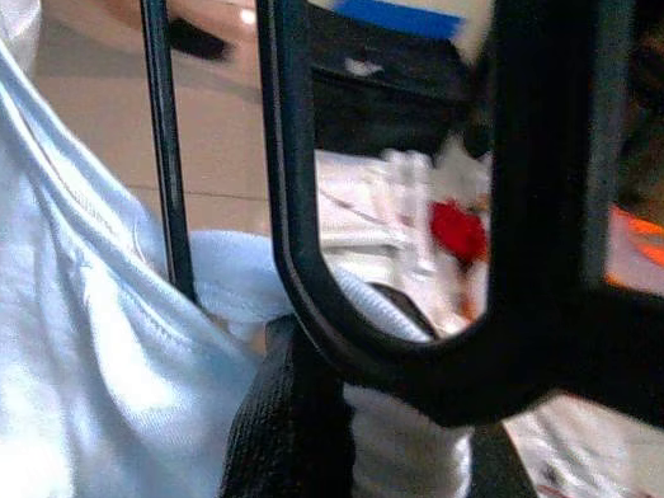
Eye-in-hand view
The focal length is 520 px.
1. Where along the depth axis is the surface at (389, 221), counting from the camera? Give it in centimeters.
107.5
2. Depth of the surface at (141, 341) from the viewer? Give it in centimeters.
9.9
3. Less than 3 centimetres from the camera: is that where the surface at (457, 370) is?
No.
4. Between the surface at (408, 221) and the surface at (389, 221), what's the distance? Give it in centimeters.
3.9
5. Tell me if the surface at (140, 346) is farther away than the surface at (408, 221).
No.
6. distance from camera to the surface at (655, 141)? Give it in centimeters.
94.7
